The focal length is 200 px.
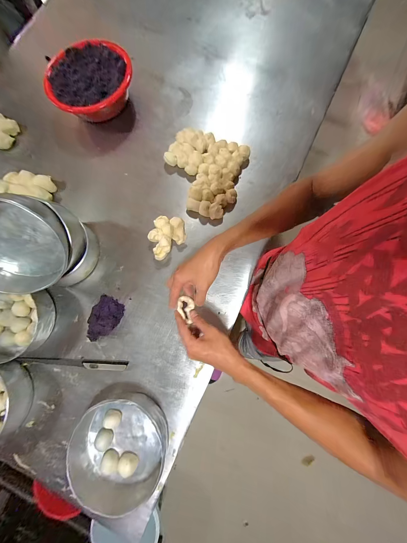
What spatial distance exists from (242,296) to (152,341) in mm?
271

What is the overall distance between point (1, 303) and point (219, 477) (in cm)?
175.3

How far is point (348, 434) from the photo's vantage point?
295mm

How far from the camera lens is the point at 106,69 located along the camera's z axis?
0.615 m

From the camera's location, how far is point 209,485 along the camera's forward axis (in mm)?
1387

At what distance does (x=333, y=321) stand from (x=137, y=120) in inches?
31.51

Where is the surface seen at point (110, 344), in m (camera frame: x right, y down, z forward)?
(-0.252, 0.198, 0.545)

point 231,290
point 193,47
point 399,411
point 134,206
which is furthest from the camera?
point 193,47

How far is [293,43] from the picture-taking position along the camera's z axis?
767 mm

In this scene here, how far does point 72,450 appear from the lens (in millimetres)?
469

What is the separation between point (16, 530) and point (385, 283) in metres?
1.961

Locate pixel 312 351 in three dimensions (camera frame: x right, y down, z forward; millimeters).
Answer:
(153, 113, 282)

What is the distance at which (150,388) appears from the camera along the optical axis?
516 mm

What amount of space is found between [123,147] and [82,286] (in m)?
0.462

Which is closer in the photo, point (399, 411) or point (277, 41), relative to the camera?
point (399, 411)

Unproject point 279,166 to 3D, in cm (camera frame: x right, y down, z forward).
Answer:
(23.9, -33.2, 63.1)

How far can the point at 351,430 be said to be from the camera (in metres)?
0.297

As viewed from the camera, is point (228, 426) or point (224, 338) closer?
point (224, 338)

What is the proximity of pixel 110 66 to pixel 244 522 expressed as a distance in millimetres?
2400

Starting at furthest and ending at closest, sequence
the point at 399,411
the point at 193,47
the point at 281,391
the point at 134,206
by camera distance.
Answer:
the point at 193,47
the point at 134,206
the point at 281,391
the point at 399,411

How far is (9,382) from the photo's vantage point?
1.639 feet

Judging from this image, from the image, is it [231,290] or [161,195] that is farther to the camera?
[161,195]

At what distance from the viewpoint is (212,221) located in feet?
1.932
